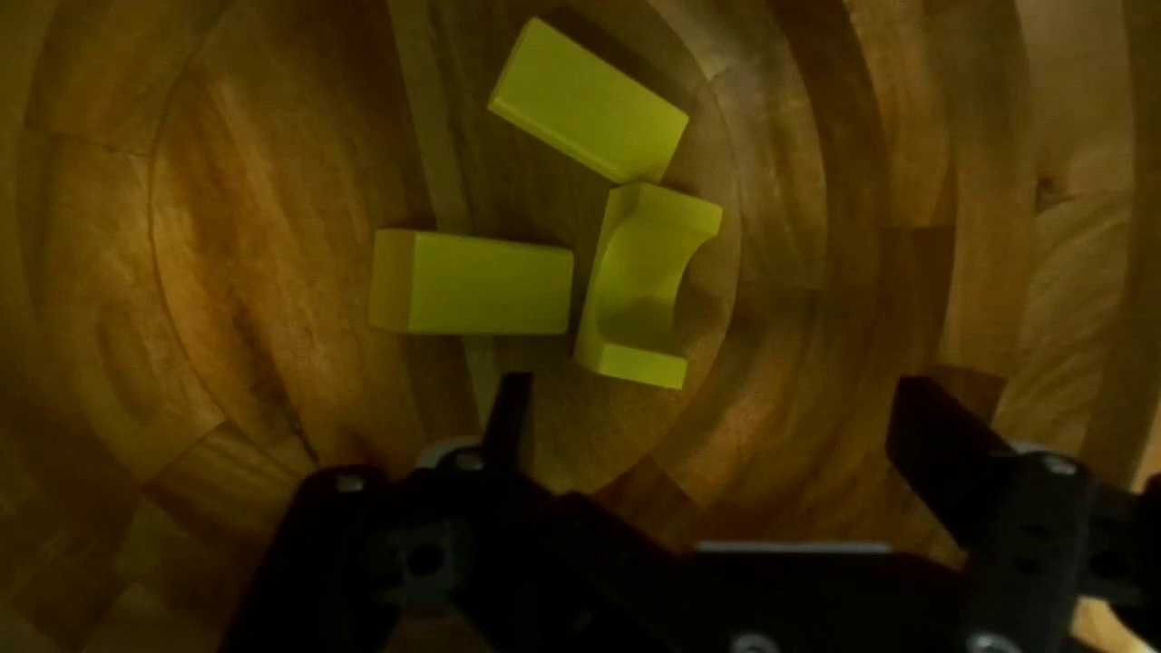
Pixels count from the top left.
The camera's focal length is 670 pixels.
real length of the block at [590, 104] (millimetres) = 60
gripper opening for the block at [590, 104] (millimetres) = 31
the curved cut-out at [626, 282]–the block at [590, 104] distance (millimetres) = 58
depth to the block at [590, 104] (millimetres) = 207
